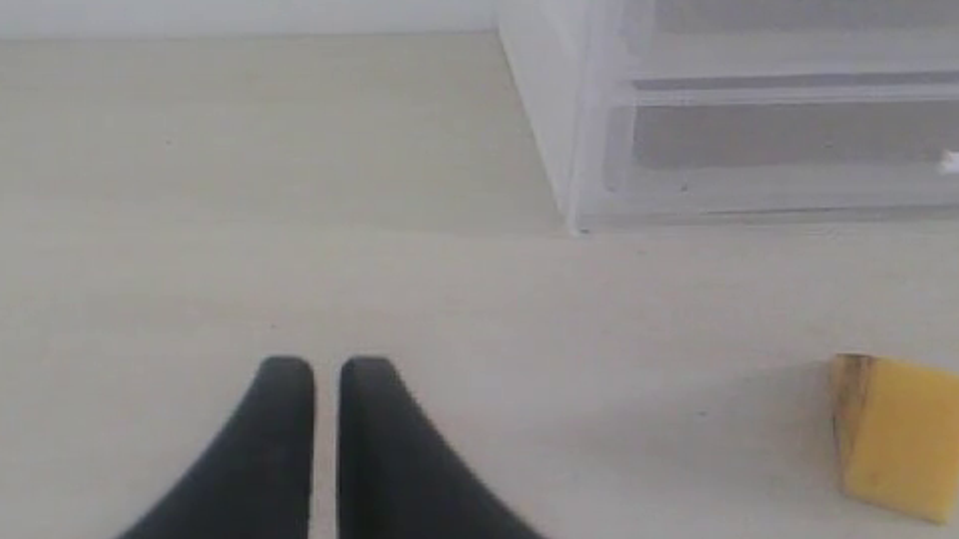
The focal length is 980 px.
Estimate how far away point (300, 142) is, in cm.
56.5
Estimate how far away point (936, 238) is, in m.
0.46
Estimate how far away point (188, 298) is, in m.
0.45
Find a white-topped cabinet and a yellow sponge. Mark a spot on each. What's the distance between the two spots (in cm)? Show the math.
White-topped cabinet: at (562, 64), depth ≈ 48.2 cm
Yellow sponge: at (906, 438), depth ≈ 32.6 cm
Difference in the image plane ≈ 16.3 cm
Depth difference = 48.2 - 32.6 = 15.6 cm
Total distance = √(difference in the image plane² + depth difference²) = √(16.3² + 15.6²) = 22.6 cm
